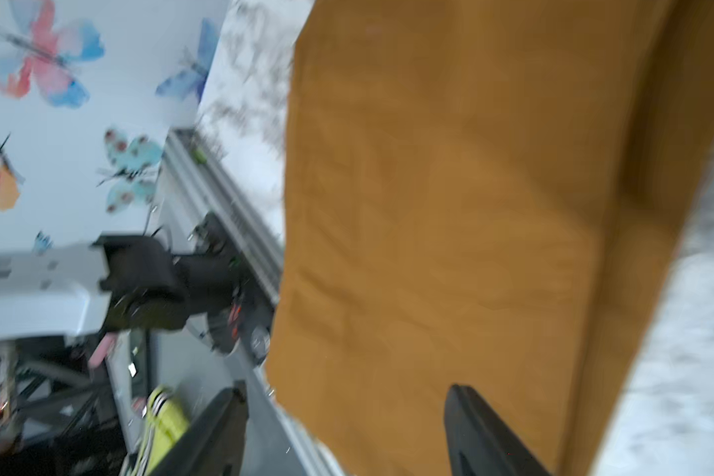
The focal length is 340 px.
You point straight at the cloth at pixel [521, 66] after moving 8.9 cm to the right and 7.7 cm up.
Ignoring sideways offset, the cloth at pixel [521, 66] is ahead of the fingertips along the gripper's axis by 12.5 cm.
